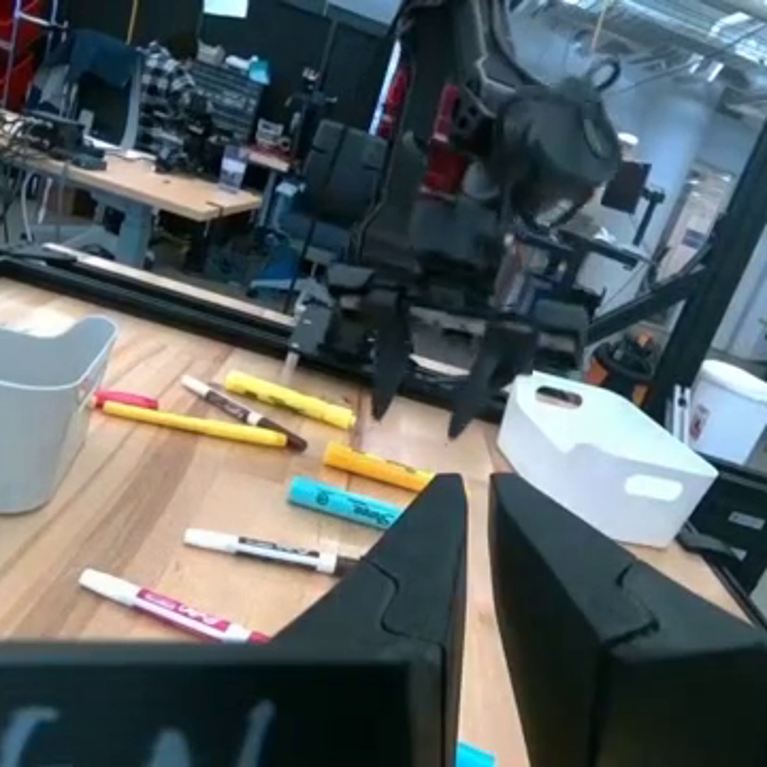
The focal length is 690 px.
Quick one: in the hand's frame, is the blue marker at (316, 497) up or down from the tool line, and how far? Down 0.182 m
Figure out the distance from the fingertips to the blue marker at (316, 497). Roughly 0.390 m
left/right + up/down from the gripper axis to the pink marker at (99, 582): Left 0.172 m; down 0.153 m
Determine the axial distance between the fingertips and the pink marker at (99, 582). Roughly 0.194 m
